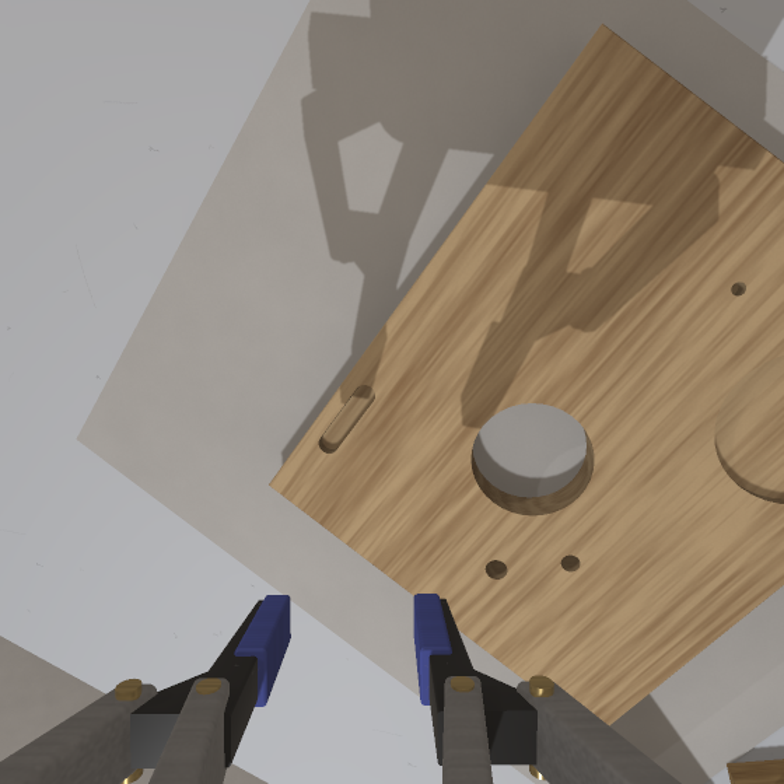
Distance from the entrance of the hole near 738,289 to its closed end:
0.2 inches
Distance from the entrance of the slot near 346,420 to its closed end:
0.2 inches
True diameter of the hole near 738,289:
0.2 inches
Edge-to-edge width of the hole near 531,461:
1.8 inches
